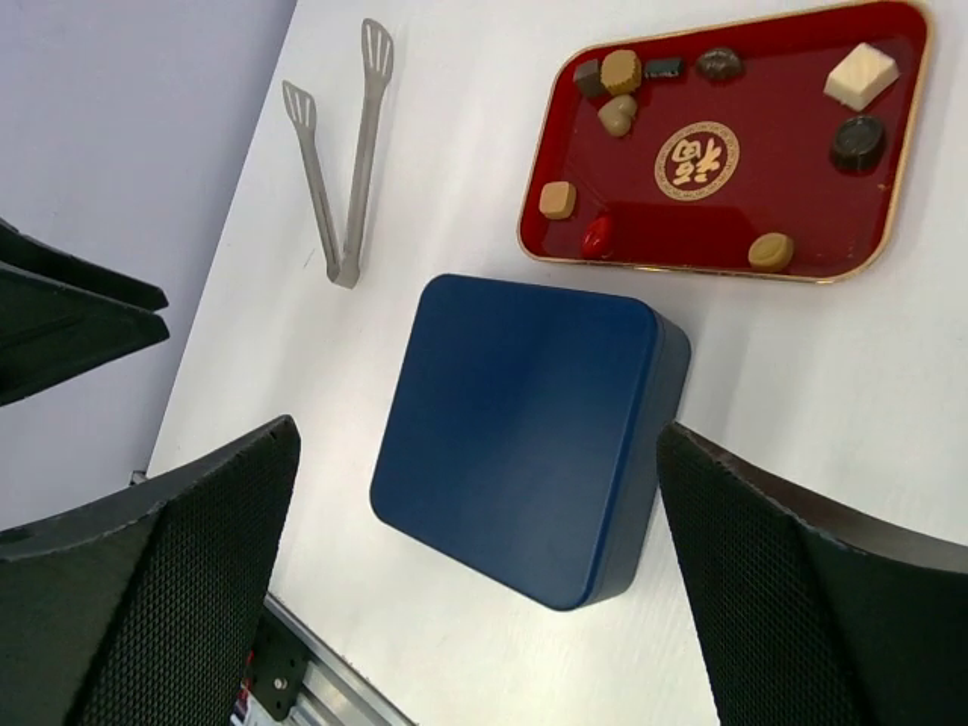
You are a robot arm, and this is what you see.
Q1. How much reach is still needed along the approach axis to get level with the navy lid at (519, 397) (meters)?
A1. 0.139m

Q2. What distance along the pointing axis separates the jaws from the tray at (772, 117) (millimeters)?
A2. 275mm

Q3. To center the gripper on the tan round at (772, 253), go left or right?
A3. Right

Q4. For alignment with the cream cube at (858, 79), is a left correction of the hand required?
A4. No

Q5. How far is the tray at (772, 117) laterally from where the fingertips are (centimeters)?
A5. 18.2cm right

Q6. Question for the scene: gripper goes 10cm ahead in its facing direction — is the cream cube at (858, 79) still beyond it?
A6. Yes

